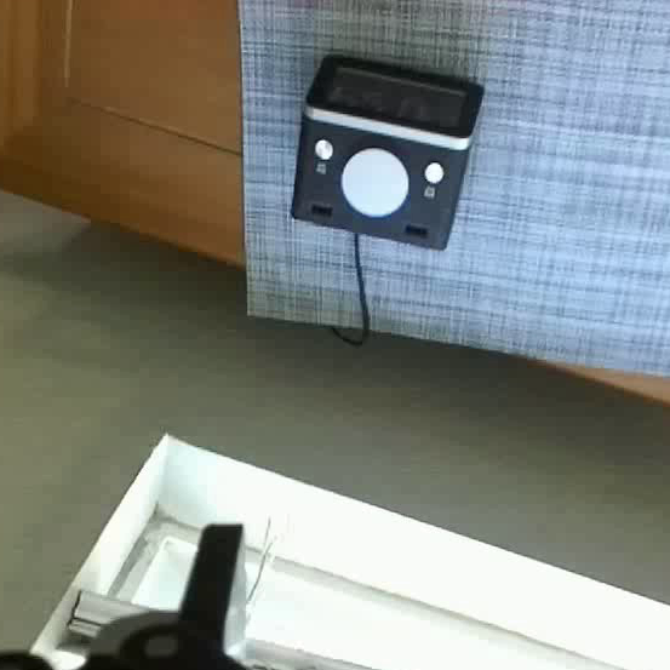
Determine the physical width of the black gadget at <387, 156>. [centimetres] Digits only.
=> 9.6
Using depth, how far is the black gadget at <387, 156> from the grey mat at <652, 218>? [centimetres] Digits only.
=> 18.1
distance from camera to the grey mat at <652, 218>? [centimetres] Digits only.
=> 56.2
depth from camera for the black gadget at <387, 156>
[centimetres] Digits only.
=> 51.0
